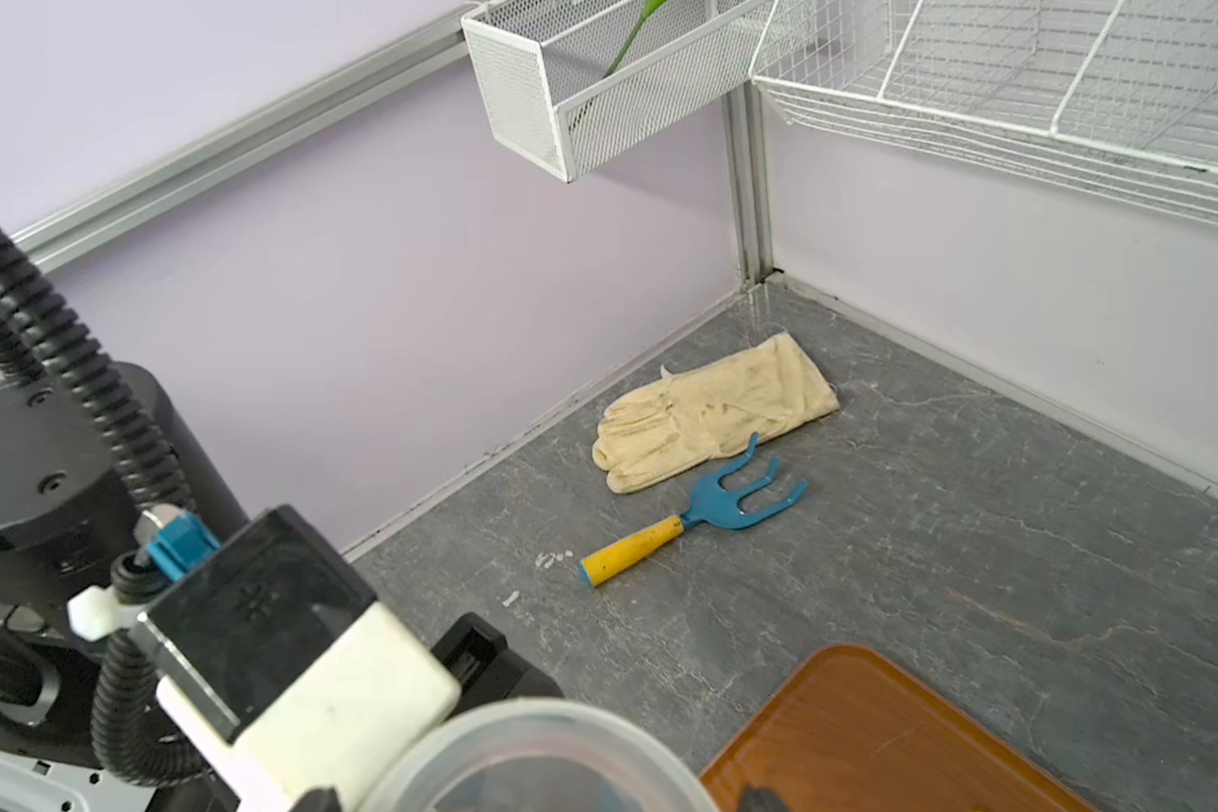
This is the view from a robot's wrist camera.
If this photo were rotated 360 degrees, which side would the brown tray at pixel column 877, row 760 be on, left or right?
right
To slip past the brown tray at pixel column 877, row 760 without contact, should the gripper travel along the right or left part of the frame?
left
